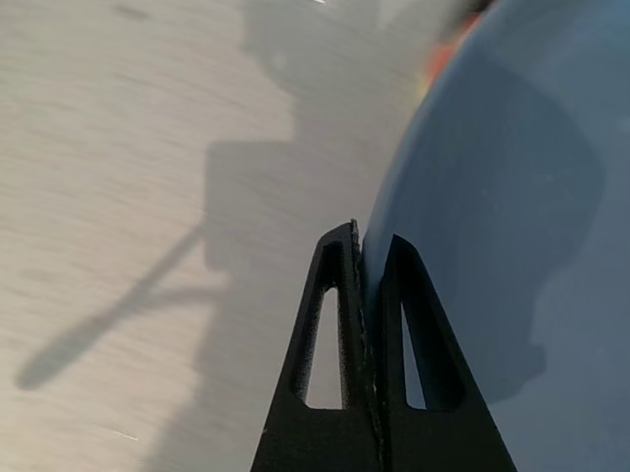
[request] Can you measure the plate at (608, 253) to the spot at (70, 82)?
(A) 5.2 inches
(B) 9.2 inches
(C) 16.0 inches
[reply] B
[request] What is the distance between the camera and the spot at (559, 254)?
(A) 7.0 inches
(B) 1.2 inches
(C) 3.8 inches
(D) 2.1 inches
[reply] A
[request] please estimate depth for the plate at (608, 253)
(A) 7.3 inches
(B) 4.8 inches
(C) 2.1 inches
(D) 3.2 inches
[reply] A
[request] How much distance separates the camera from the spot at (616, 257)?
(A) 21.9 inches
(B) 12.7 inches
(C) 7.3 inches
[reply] C
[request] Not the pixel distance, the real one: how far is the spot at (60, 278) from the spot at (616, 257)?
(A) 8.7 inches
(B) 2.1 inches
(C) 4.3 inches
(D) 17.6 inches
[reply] A
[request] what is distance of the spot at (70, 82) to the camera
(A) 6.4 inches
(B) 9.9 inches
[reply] B
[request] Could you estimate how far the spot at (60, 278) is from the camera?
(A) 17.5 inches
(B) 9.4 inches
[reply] B
